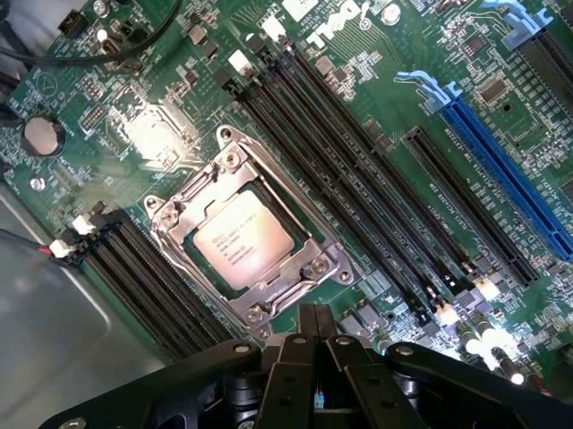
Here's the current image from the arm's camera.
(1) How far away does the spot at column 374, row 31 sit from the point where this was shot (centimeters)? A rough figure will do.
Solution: 16 cm or so.
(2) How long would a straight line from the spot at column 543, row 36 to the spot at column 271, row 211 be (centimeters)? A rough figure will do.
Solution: Looks like 14 cm.
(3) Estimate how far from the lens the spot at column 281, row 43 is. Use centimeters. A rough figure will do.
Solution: Close to 15 cm.
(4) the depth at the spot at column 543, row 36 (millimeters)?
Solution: The depth is 141 mm.
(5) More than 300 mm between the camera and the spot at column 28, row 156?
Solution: No
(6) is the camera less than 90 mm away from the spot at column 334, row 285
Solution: No
